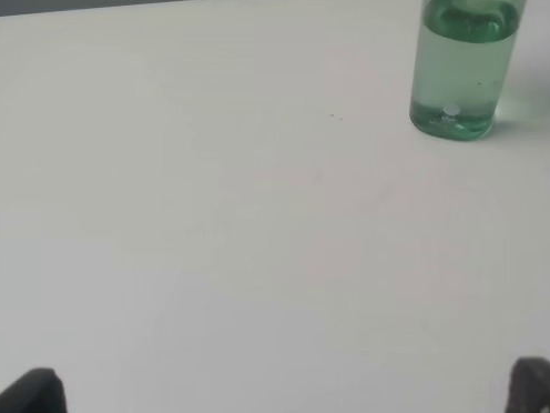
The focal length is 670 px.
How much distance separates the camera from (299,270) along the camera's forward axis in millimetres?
459

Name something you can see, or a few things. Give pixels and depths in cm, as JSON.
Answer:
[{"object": "bottle", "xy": [465, 49], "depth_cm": 47.3}]

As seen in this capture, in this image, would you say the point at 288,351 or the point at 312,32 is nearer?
the point at 288,351

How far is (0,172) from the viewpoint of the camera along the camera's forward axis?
51.7 centimetres

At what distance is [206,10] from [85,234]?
0.275m

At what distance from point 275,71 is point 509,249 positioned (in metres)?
0.251

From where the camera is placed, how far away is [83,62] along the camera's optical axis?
1.967ft

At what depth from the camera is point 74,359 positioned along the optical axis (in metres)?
0.418

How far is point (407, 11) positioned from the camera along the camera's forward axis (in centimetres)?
64.3

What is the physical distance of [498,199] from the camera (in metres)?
0.495

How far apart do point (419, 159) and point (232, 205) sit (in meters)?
0.150

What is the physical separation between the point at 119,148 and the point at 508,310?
0.311m

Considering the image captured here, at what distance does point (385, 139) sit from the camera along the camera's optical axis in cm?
53.8

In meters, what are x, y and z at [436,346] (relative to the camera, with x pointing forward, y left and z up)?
(0.421, -0.100, -0.087)

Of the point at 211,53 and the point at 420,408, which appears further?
the point at 211,53

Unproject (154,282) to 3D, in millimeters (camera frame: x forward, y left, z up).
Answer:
(453, 82, -52)

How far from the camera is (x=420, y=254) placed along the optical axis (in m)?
0.465
